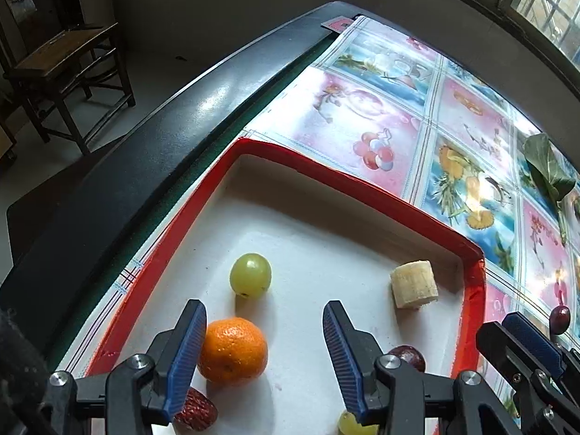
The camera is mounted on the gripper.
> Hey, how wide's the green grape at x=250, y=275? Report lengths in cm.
2.3
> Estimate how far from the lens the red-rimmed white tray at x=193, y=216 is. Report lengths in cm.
16.8
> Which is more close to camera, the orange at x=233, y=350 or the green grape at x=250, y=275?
orange
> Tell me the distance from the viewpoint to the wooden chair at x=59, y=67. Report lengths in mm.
706
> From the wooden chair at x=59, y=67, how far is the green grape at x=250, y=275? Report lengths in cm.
111.1
